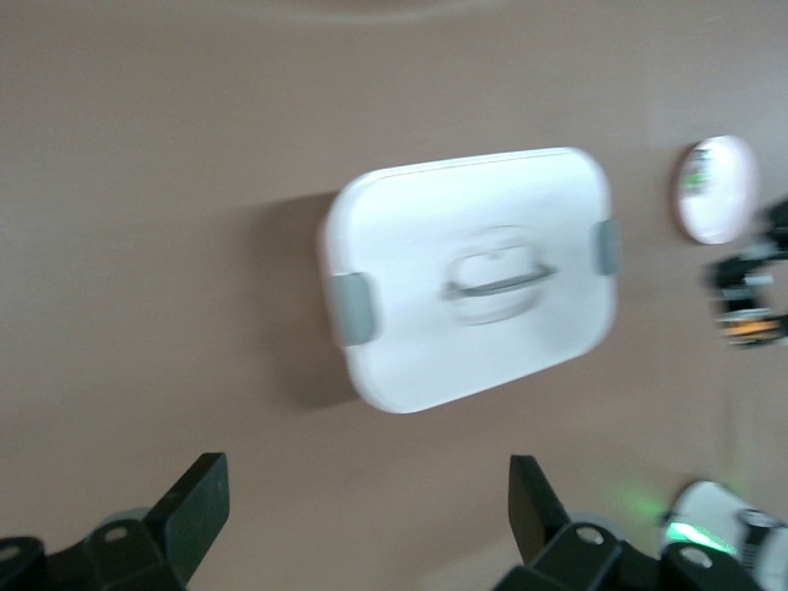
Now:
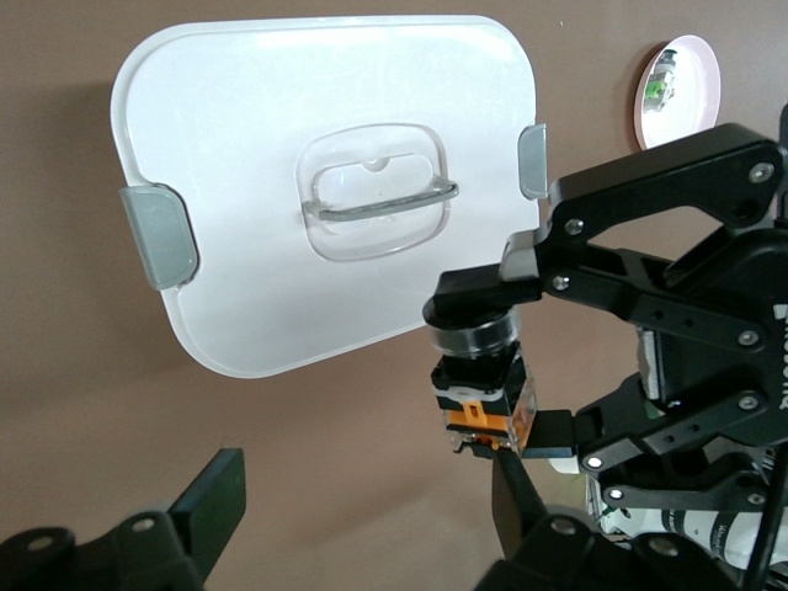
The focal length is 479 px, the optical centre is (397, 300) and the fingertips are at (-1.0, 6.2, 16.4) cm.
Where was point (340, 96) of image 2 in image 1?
[473, 209]
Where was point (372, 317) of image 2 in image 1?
[491, 366]
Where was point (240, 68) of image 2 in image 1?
[414, 194]
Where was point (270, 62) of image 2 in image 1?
[432, 189]
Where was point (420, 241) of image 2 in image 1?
[525, 309]
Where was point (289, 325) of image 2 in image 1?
[434, 372]
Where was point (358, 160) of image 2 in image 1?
[482, 252]
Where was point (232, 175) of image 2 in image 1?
[405, 265]
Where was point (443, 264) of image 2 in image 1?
[541, 326]
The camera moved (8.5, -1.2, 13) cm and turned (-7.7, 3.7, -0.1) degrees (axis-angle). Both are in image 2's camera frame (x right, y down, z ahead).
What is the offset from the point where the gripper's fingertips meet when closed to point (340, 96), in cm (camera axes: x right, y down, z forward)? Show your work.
In image 1: (473, 209)
Lens distortion: small
With the camera's turn undone = (473, 209) rotated by (7.7, -3.7, 0.1) degrees = (444, 141)
Shift in x = 444 - 340 = 104 px
Pixels from centre = 444 - 397 = 47 px
Depth = (focal length * move right - pixels from centre * move ahead) / shift = (479 * 8.5 - 47 * 13) / 104 = (4071.5 - 611) / 104 = 3460.5 / 104 = 33.3 cm
Right of the camera = (x - centre x) * depth / focal length = (340 - 397) * 33.3 / 479 = -4.0 cm
Down from the camera = (y - centre y) * depth / focal length = (96 - 300) * 33.3 / 479 = -14.2 cm
Offset = (right, down, depth) - fingertips = (-4.0, -14.2, 33.3) - (-1.0, 6.2, 16.4) = (-3.0, -20.4, 16.9) cm
Between the fingers? no
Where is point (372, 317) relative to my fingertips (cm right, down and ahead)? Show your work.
In image 1: (491, 366)
Lens distortion: small
With the camera's turn undone = (491, 366) rotated by (7.7, -3.7, 0.1) degrees = (458, 301)
Shift in x = 458 - 372 = 86 px
Pixels from centre = 458 - 397 = 61 px
Depth = (focal length * move right - pixels from centre * move ahead) / shift = (479 * 8.5 - 61 * 13) / 86 = (4071.5 - 793) / 86 = 3278.5 / 86 = 38.1 cm
Right of the camera = (x - centre x) * depth / focal length = (372 - 397) * 38.1 / 479 = -2.0 cm
Down from the camera = (y - centre y) * depth / focal length = (317 - 300) * 38.1 / 479 = 1.4 cm
Offset = (right, down, depth) - fingertips = (-2.0, 1.4, 38.1) - (-1.0, 6.2, 16.4) = (-1.0, -4.8, 21.7) cm
Between the fingers? no
